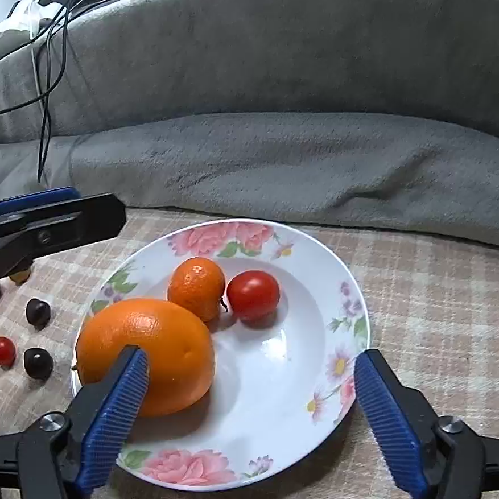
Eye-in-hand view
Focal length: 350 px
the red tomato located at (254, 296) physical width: 1.3 in
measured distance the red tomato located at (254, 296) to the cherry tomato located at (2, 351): 8.3 in
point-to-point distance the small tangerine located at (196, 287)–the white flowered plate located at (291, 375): 3.0 in
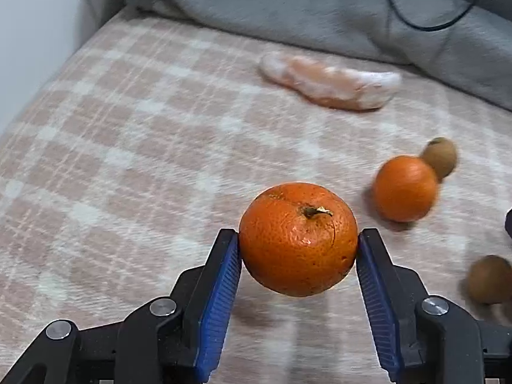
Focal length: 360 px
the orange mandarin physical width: 1.5 in
